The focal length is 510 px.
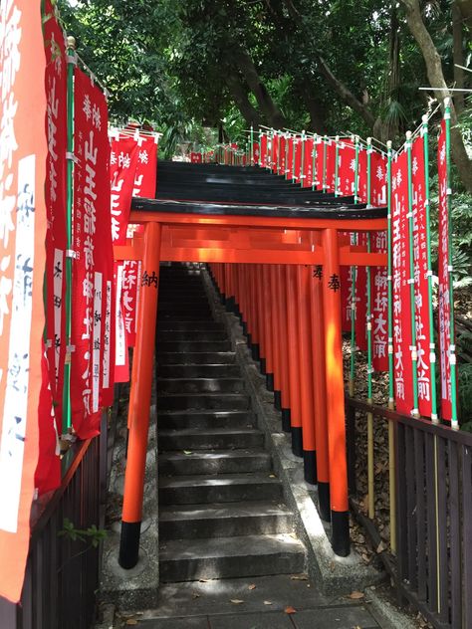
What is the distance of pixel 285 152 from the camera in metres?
8.83

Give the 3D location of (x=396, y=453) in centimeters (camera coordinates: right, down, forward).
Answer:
(127, 109, 404)

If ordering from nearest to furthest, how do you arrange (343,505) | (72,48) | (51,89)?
(51,89) → (72,48) → (343,505)

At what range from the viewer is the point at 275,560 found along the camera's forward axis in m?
4.64

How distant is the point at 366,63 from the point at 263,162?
3884 millimetres

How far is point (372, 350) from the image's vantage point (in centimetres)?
498

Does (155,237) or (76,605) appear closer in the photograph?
(76,605)

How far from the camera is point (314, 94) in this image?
38.7 feet

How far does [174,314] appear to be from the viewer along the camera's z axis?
9.52 metres

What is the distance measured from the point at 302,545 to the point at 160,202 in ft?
11.1

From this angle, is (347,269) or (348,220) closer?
(348,220)

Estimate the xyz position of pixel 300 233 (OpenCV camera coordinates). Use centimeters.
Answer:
(65, -82, 516)

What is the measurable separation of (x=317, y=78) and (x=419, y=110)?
102 inches

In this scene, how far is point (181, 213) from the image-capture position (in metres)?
4.41

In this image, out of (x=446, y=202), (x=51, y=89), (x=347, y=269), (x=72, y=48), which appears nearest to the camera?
(x=51, y=89)

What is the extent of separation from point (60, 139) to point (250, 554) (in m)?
3.84

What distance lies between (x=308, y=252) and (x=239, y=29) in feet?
28.6

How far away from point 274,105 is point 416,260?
32.6 feet

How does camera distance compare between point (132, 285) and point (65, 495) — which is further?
point (132, 285)

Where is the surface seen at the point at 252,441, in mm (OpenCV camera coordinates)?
(197, 1523, 6152)

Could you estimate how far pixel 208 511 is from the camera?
5.10 metres

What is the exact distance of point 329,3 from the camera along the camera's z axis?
11.6m

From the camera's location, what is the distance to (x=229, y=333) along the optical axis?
838 centimetres
